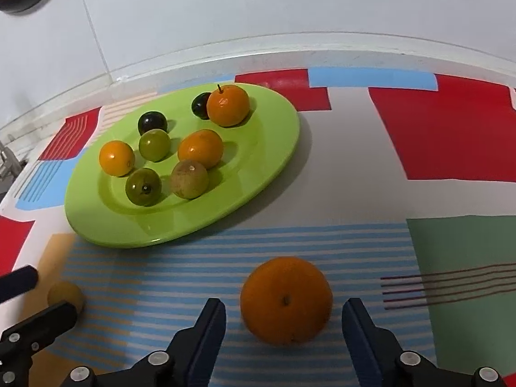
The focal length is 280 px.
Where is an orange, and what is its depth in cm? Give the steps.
Pixel: (285, 301)
Opposite edges: (239, 301), (332, 301)
Size in pixels = 332 - 239 = 93 px
Physical size: about 4.0 cm
Depth = focal length * physical size / size in pixels = 280 * 4.0 / 93 = 12.0 cm
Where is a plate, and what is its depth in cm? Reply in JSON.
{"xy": [257, 148], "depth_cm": 20.8}
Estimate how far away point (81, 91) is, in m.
0.307
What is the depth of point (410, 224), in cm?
16.7
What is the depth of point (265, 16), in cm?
25.3
